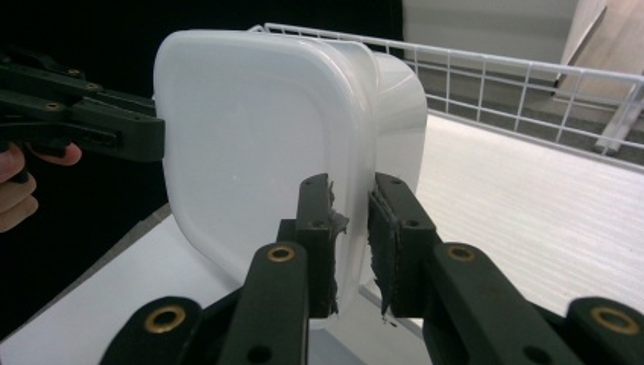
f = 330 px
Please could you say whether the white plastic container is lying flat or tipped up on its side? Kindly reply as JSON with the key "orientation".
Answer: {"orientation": "tipped up on its side"}
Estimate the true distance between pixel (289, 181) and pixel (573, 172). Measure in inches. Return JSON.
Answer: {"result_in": 6.9}
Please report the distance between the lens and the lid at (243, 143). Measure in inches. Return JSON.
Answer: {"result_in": 6.4}
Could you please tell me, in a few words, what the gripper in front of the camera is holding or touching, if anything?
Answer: The rim of a white plastic container
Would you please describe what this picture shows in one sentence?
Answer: A black gripper with worn fingertips grasps the edge of a white plastic container, with another black gripper and a person's fingers at the left and a white wire rack behind.
